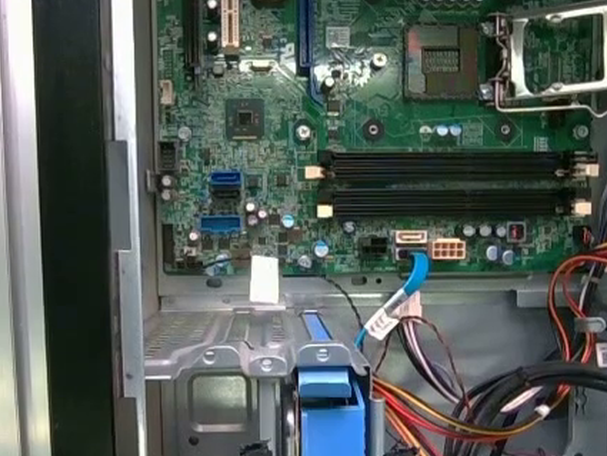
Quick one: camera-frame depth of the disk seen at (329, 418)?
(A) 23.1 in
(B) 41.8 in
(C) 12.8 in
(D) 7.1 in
(D)
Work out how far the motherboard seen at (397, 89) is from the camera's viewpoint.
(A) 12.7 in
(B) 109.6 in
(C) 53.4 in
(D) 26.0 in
(A)
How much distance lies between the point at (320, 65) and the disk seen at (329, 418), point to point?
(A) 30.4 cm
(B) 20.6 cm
(B)
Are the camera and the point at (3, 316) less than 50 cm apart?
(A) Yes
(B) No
(A)
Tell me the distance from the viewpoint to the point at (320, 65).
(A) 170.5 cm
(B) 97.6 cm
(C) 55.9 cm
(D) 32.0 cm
(D)
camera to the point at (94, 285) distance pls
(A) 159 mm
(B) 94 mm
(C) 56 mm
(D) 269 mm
(A)
